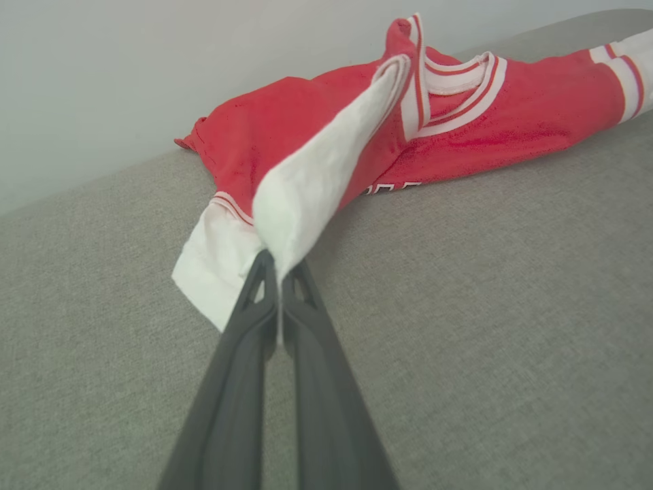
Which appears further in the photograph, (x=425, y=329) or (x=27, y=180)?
(x=27, y=180)

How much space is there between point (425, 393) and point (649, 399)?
10.8 cm

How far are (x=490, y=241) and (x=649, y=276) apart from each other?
0.291 feet

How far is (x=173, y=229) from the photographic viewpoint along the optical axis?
0.815ft

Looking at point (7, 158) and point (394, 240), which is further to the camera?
point (7, 158)

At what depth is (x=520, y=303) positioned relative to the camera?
0.652ft

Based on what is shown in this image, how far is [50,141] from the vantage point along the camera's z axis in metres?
0.422

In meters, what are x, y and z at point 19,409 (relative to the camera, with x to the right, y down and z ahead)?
(-0.175, 0.095, 0.169)

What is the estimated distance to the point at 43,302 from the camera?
0.700ft

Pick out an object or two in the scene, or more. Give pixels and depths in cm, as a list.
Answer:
- printed letters (388, 187): 25.9 cm

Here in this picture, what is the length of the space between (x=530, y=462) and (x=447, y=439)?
1.40 inches

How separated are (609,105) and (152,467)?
13.90 inches

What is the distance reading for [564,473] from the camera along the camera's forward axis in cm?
15.2

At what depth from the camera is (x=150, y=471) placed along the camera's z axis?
15.1 centimetres

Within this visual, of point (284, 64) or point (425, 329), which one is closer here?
point (425, 329)

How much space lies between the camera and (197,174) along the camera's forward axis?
29.7 centimetres

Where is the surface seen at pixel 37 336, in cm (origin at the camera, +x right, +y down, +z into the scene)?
(-18.9, 6.1, 19.7)

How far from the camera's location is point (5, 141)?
15.57 inches
